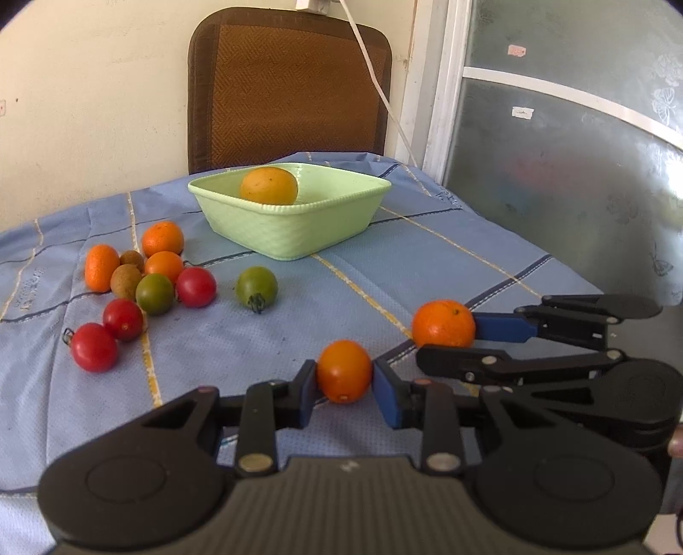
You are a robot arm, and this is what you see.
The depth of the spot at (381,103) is 54.9cm.
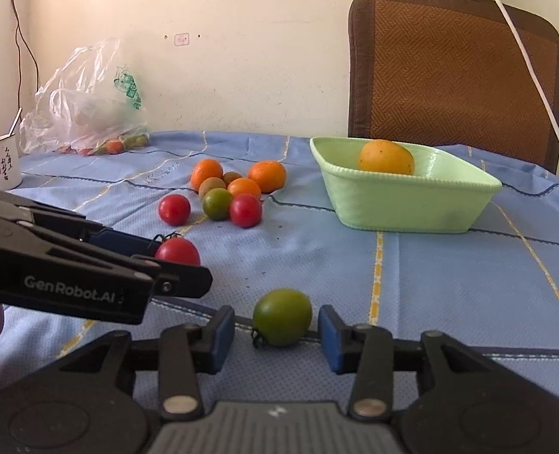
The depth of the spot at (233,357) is 14.9cm.
